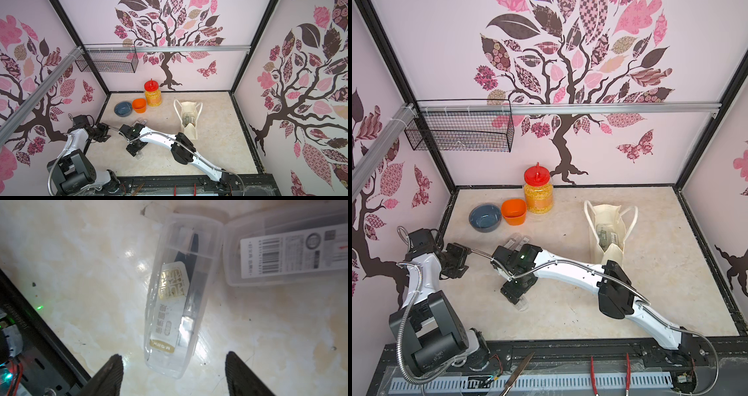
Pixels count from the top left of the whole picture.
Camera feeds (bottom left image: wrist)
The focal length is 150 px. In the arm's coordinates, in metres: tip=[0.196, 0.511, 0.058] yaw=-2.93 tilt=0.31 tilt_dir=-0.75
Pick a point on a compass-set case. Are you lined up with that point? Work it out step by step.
Compass-set case: at (178, 298)
Spot straight below the gripper: (180, 336)
Error right in the image ~ -0.002 m
Error up in the image ~ 0.033 m
Image right, in the arm's axes = (cos(yaw), sin(yaw)) = (cos(-2.93), sin(-2.93)) = (-0.978, -0.210)
Image up, in the arm's axes = (-sin(yaw), cos(yaw)) = (0.210, -0.978)
Move = error right * image right + error up * image up = -0.002 * (-0.978, -0.210) + 0.033 * (0.210, -0.978) = (0.009, -0.032) m
Goal = tip + move = (0.196, 0.511) + (0.009, -0.032) = (0.205, 0.479) m
Distance to move = sqrt(0.009**2 + (-0.032)**2) = 0.033 m
Lined up (within 0.02 m)? 0.033 >= 0.02, so no
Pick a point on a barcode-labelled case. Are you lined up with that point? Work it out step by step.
Barcode-labelled case: at (308, 253)
Spot straight below the gripper: (180, 336)
Error right in the image ~ 0.079 m
Error up in the image ~ 0.066 m
Image right, in the arm's axes = (cos(yaw), sin(yaw)) = (cos(-2.93), sin(-2.93)) = (-0.978, -0.210)
Image up, in the arm's axes = (-sin(yaw), cos(yaw)) = (0.210, -0.978)
Move = error right * image right + error up * image up = 0.079 * (-0.978, -0.210) + 0.066 * (0.210, -0.978) = (-0.063, -0.081) m
Goal = tip + move = (0.196, 0.511) + (-0.063, -0.081) = (0.133, 0.430) m
Distance to move = sqrt((-0.063)**2 + (-0.081)**2) = 0.103 m
Lined up (within 0.02 m)? 0.103 >= 0.02, so no
